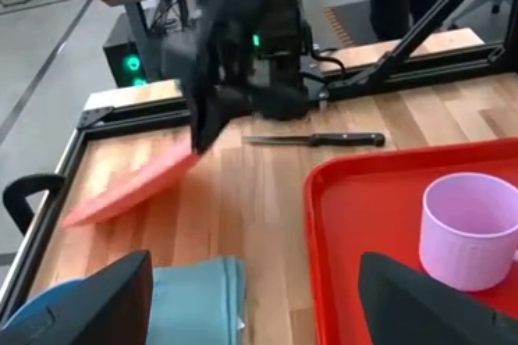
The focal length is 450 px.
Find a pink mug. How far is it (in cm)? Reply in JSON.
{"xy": [476, 209], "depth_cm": 48.0}
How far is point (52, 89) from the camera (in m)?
3.137
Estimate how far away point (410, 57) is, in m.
0.780
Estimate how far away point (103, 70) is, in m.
3.217
